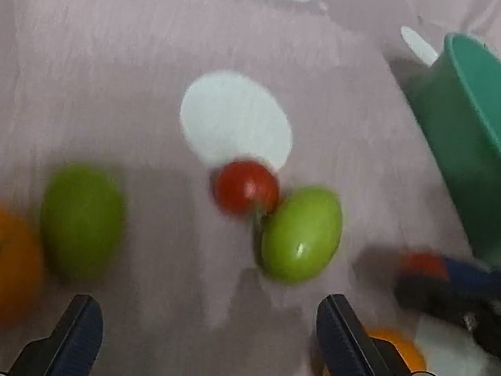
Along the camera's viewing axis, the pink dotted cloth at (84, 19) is 8.5 inches out.
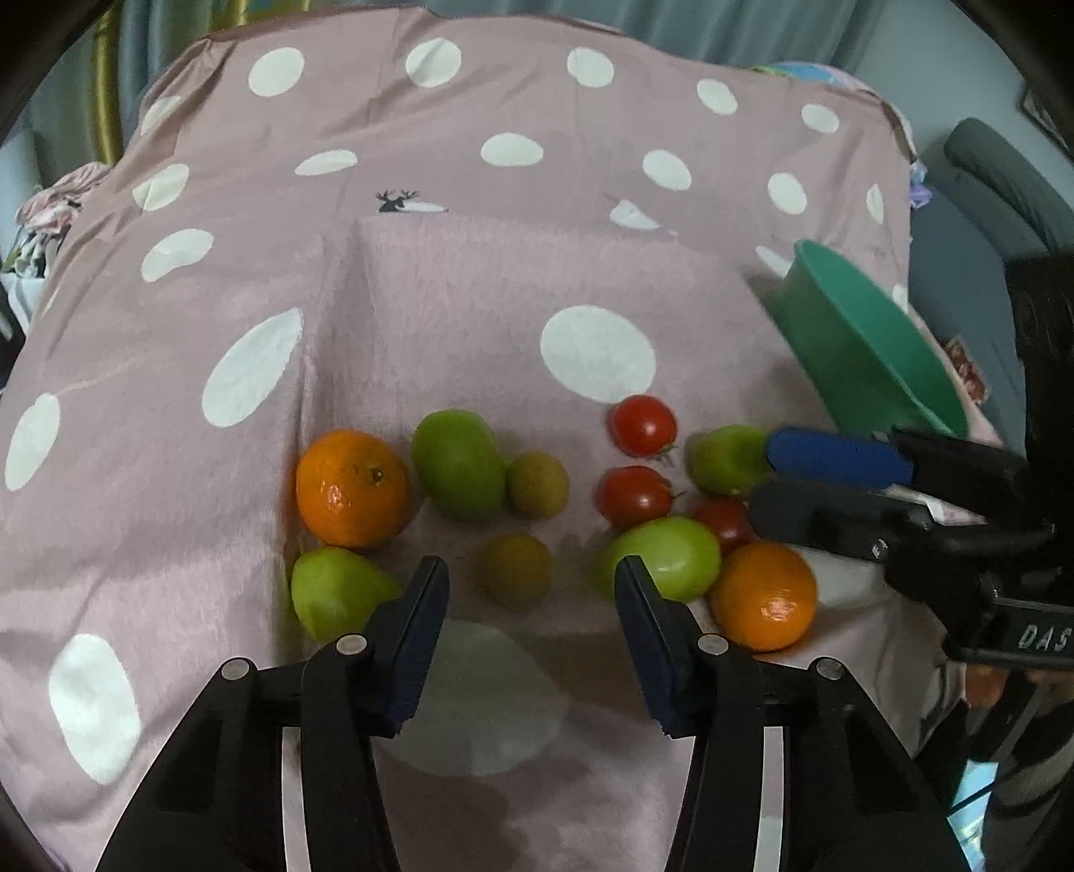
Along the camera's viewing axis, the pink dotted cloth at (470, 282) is 9.1 inches out.
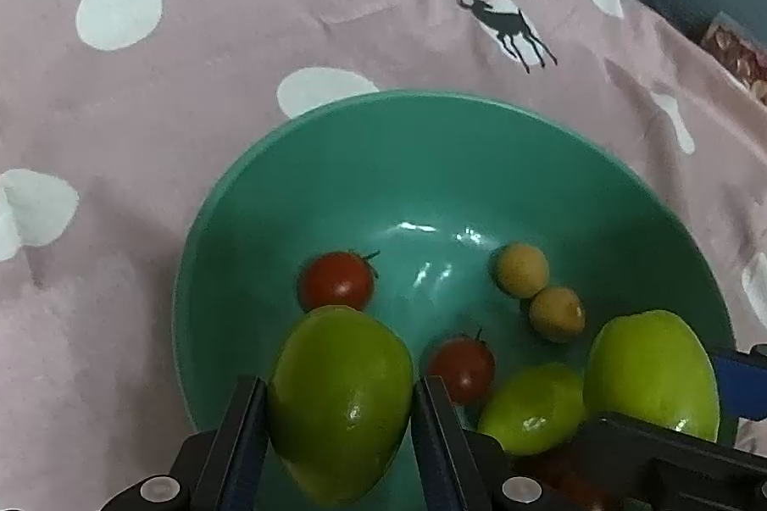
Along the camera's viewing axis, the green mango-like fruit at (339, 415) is 4.1 inches out.
